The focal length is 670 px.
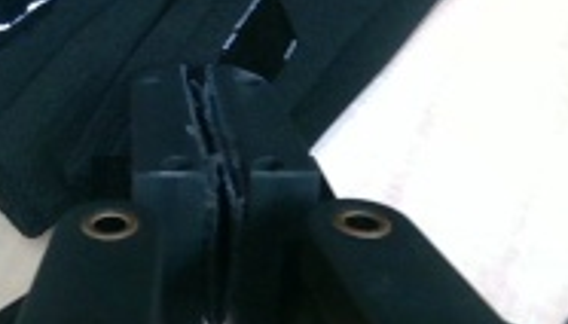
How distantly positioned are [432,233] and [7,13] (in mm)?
87

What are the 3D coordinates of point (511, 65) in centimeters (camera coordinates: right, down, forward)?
(4.3, -1.9, 14.1)

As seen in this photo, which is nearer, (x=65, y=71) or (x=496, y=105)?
(x=65, y=71)

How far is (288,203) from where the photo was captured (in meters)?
0.079

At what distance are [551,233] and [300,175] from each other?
0.272ft

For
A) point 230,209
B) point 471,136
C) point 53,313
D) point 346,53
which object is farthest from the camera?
point 471,136

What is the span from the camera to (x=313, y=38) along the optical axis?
0.108 metres

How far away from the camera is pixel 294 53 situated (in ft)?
0.350

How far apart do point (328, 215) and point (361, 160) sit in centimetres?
5.2

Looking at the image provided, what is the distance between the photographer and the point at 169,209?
0.077 metres

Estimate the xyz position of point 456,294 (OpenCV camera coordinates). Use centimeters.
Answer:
(1.6, 1.2, 6.7)

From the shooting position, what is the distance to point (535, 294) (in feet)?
0.467

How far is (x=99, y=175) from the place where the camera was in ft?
0.305

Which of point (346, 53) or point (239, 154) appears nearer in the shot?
point (239, 154)

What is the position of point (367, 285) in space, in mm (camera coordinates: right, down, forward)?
(8, 12, 67)

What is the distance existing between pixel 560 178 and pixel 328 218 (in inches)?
3.33

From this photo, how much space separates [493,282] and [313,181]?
72mm

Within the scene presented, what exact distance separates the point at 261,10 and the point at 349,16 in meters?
0.015

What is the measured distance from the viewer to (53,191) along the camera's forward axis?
91 millimetres

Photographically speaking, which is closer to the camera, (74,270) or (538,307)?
(74,270)

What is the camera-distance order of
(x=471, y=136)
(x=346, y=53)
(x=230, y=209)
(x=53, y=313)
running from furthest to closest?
1. (x=471, y=136)
2. (x=346, y=53)
3. (x=230, y=209)
4. (x=53, y=313)

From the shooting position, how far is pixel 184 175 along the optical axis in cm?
7.6

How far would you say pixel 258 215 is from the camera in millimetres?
79
